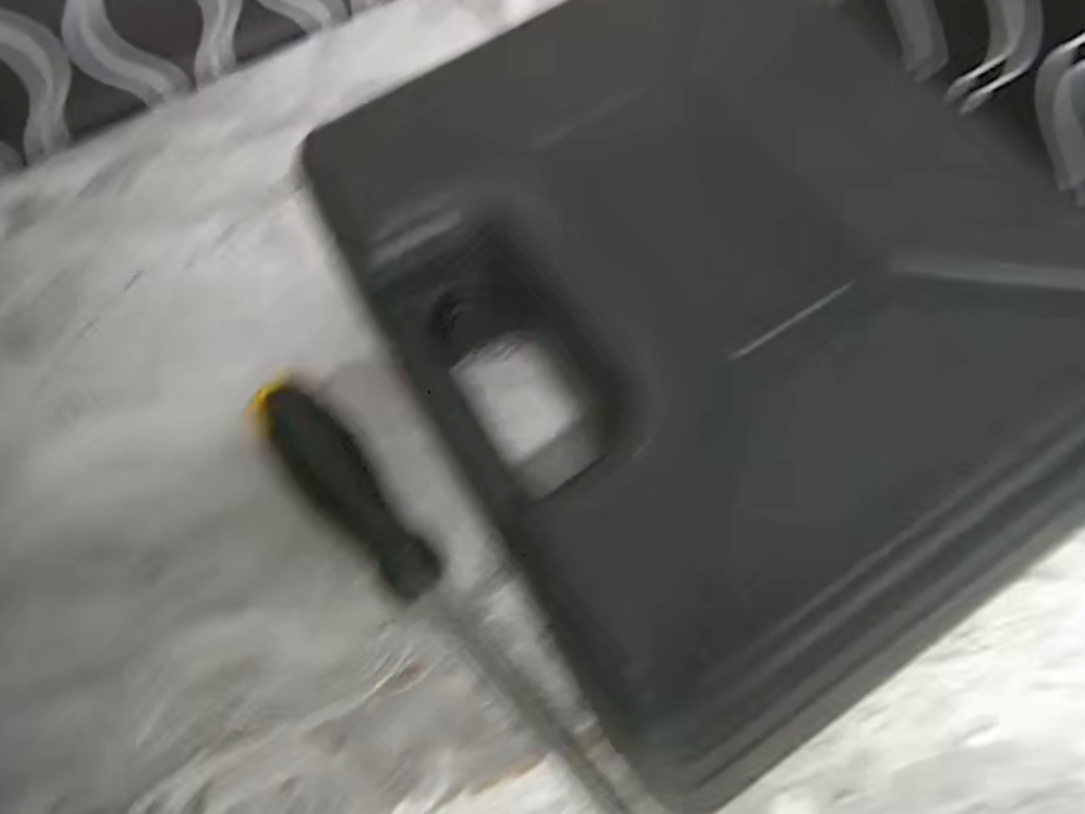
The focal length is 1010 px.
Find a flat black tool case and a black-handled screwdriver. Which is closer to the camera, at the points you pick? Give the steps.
Flat black tool case: at (755, 386), depth: about 26.8 cm
Black-handled screwdriver: at (343, 476), depth: about 31.5 cm
Comparison: 26.8 < 31.5
Answer: flat black tool case
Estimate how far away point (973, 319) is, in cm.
27.2
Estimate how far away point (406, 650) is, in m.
0.299
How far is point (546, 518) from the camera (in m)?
0.254
